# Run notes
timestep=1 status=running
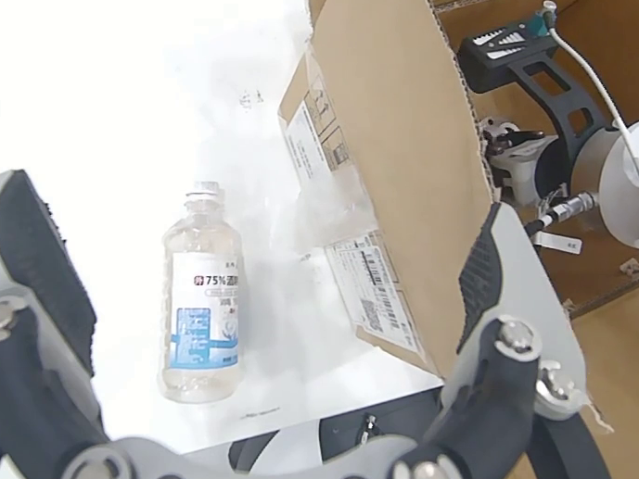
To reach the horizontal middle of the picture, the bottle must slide right.
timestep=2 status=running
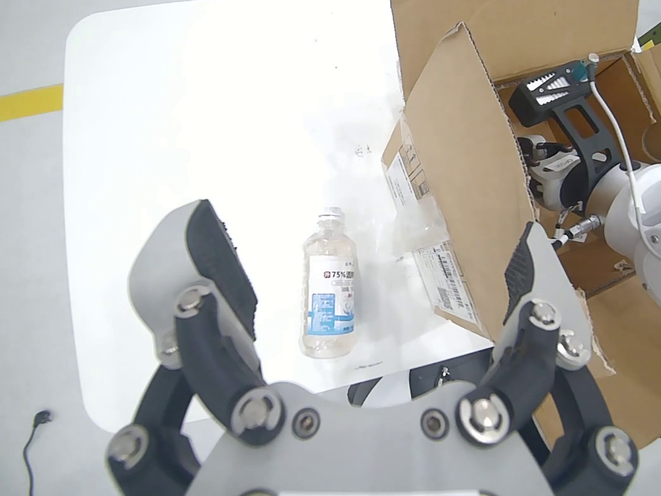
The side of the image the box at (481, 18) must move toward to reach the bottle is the left.
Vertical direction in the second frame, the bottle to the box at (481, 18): up.
